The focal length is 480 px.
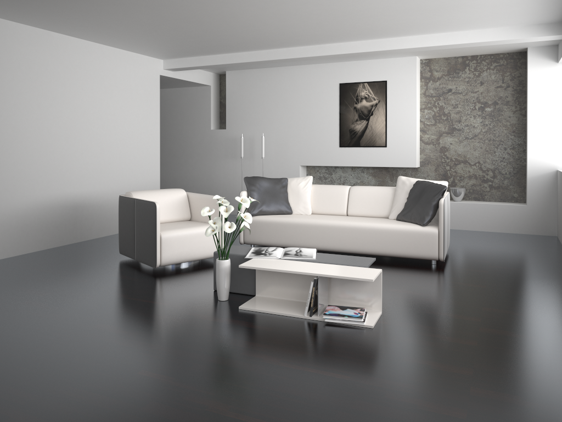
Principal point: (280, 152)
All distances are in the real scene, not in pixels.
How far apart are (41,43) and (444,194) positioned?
477cm

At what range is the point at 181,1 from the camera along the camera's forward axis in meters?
4.45

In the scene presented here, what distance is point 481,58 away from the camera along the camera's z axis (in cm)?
697

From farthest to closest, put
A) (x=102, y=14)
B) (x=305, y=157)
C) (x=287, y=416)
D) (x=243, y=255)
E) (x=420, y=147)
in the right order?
(x=305, y=157) > (x=420, y=147) > (x=102, y=14) > (x=243, y=255) > (x=287, y=416)

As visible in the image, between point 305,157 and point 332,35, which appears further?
point 305,157

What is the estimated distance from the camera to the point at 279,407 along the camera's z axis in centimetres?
215

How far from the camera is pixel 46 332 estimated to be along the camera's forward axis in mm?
3028

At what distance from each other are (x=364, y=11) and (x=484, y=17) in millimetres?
1292

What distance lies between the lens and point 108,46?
6378 mm

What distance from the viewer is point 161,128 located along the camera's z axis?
29.7ft

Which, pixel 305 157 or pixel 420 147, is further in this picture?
pixel 305 157

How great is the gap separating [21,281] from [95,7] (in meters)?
2.59

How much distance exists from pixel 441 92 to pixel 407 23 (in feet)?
7.54

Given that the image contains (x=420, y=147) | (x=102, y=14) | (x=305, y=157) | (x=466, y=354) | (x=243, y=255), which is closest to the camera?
(x=466, y=354)

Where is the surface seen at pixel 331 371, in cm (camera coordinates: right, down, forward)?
(26, 113, 251)

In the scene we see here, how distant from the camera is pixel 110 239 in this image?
6130mm

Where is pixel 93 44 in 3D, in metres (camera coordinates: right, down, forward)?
(-2.39, -1.37, 6.13)

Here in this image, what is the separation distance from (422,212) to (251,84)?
427 cm

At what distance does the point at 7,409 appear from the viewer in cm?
214

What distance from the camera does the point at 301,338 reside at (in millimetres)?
2932

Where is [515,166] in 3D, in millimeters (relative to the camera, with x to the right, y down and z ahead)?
(3297, 194, 6790)

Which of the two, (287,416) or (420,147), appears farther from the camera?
(420,147)

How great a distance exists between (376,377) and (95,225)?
472 centimetres
